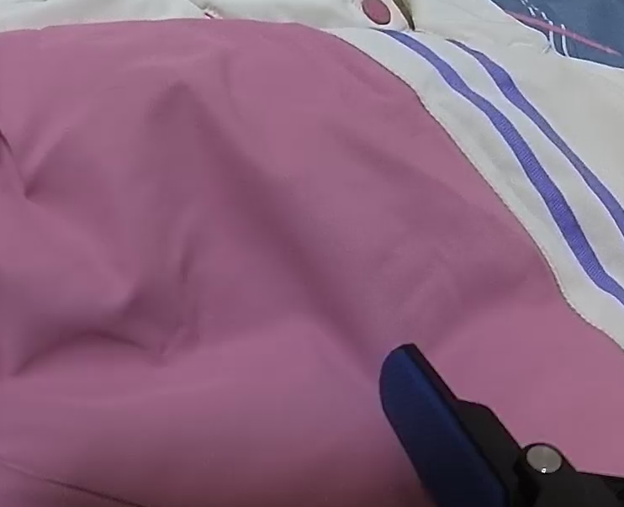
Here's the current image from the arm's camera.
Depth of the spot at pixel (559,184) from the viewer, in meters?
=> About 0.152 m from the camera.
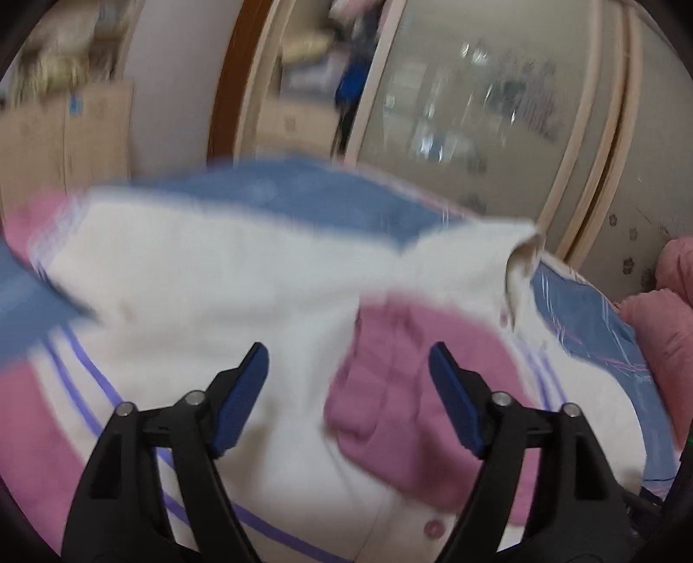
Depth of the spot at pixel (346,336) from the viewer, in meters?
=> About 0.201 m from the camera.
